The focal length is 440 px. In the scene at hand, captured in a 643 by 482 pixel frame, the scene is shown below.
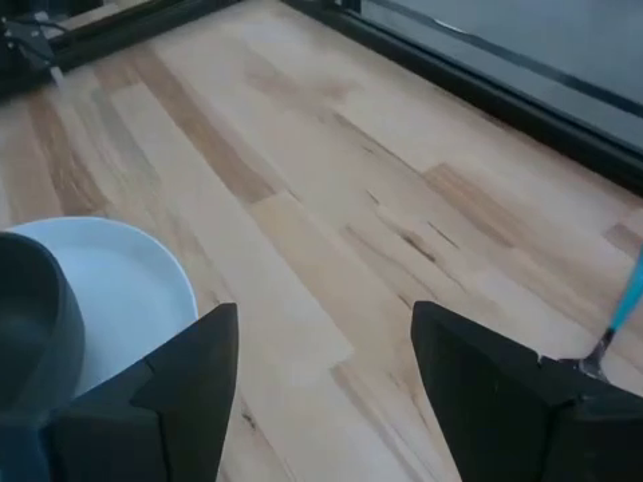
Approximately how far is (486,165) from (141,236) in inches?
10.52

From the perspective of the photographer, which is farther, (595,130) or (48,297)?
(595,130)

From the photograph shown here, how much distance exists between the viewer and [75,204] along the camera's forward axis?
0.368 metres

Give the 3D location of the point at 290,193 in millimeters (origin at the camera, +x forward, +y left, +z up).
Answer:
(352, 26, 38)

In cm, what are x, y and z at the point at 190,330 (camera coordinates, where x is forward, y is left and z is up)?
(8.6, 2.6, -1.8)

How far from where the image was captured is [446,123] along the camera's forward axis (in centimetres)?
38.8

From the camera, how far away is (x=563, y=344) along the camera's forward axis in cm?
25.3

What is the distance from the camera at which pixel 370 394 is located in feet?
0.798

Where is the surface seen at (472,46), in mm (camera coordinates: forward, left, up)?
(2164, -721, 939)

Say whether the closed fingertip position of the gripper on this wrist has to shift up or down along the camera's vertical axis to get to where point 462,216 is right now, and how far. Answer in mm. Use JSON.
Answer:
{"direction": "up", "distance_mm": 37}

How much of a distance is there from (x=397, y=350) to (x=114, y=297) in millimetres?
194

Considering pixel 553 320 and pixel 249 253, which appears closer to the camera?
pixel 553 320

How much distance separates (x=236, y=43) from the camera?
53.1cm

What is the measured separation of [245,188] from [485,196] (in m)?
0.186

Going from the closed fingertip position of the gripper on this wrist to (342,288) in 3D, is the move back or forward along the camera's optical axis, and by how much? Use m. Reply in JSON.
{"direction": "forward", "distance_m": 0.180}

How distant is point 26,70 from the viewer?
0.507 meters

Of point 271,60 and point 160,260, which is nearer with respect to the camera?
point 160,260

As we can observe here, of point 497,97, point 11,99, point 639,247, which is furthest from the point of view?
point 11,99

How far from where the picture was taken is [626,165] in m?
0.318

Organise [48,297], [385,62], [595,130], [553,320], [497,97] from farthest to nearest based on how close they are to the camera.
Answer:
[385,62] → [497,97] → [595,130] → [553,320] → [48,297]

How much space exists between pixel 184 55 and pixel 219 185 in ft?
0.847

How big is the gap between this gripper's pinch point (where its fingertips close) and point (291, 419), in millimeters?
151

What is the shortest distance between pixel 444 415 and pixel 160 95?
0.473m

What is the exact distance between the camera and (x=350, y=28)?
0.507 meters

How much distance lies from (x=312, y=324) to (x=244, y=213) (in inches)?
4.51

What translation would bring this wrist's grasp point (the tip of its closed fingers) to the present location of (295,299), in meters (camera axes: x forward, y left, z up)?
(0.177, 0.019, -0.019)

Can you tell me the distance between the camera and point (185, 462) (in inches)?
2.58
